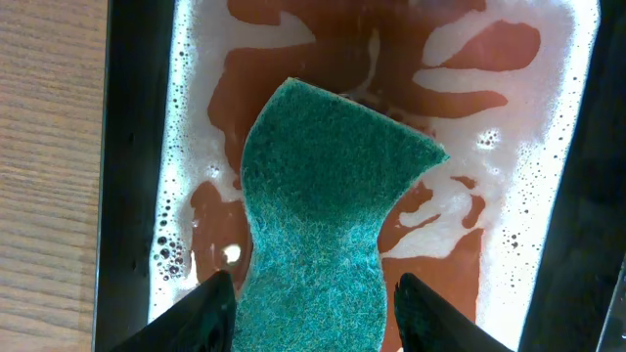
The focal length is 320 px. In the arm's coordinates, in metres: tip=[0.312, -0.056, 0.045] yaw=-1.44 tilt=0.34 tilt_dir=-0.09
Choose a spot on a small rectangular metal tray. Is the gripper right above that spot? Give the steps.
Small rectangular metal tray: at (132, 147)
Going straight down, the gripper lands at: (308, 260)
Offset right in the picture ≈ -0.063 m
Offset up in the picture ≈ 0.041 m
Picture right, in the arm's axes = (cos(yaw), sin(yaw)) = (cos(-1.44), sin(-1.44)) = (0.130, -0.991)
Picture up, in the arm's axes = (-sin(yaw), cos(yaw)) = (0.991, 0.130)
Move = offset right × picture right + offset up × picture up = -0.063 × (0.130, -0.991) + 0.041 × (0.991, 0.130) = (0.032, 0.068) m
Target = tip + move = (0.312, -0.056) + (0.032, 0.068) = (0.344, 0.012) m
Length of the move = √(0.032² + 0.068²) = 0.075 m
Lined up (within 0.02 m)? 0.075 ≥ 0.02, so no
